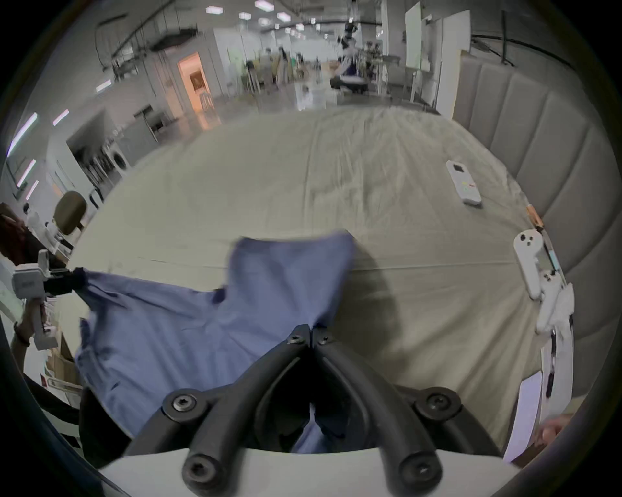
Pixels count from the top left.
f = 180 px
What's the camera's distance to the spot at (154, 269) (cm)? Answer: 26.8cm
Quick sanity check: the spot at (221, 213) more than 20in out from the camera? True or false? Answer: False
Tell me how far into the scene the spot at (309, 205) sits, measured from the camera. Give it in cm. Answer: 29.7cm
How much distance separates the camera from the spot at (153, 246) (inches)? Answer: 11.9in
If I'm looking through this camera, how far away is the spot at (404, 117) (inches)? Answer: 20.2in
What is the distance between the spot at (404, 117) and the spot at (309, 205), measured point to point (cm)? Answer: 58.7cm
